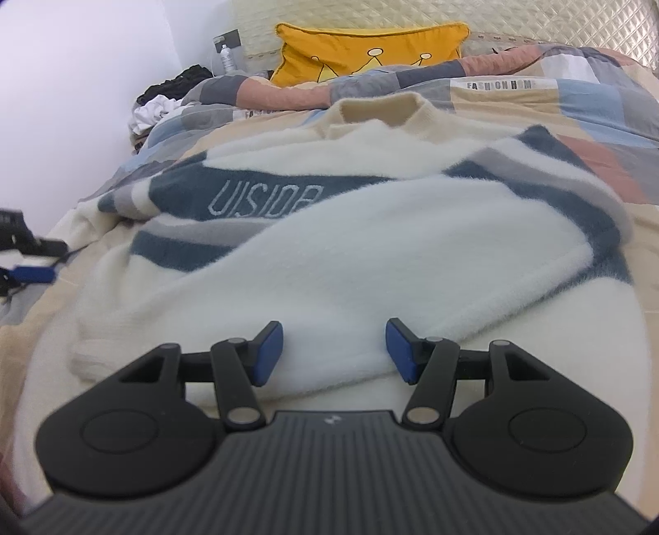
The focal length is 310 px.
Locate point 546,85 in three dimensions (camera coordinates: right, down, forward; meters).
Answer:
(0.440, -0.355, 0.449)

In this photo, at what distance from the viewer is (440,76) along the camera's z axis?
58.8 cm

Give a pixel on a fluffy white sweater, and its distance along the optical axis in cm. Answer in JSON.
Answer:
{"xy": [370, 255], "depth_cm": 18.5}

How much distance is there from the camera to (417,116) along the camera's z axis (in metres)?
0.38

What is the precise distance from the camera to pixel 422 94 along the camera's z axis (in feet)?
1.86

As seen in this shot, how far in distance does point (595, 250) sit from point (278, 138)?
0.42 m

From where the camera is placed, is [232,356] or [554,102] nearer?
[232,356]

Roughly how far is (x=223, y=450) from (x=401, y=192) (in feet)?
0.68

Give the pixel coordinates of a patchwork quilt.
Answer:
(597, 123)

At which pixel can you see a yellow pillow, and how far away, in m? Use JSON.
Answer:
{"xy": [370, 54], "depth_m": 0.794}

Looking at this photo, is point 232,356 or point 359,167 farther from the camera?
point 359,167

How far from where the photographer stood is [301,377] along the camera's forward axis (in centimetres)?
14.3

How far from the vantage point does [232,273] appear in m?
0.20

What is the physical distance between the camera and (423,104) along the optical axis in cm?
37.7

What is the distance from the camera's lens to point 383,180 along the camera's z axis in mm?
308

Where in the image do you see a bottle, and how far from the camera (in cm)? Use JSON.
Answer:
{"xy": [226, 57], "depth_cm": 113.2}

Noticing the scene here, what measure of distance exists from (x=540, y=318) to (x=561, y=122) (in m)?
0.49

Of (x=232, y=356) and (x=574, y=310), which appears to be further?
(x=574, y=310)

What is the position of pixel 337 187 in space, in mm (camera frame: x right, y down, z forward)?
(1, -72, 317)

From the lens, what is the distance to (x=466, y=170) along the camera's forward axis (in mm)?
248

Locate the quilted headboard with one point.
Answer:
[535, 20]

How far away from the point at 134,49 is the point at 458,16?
142.4 centimetres
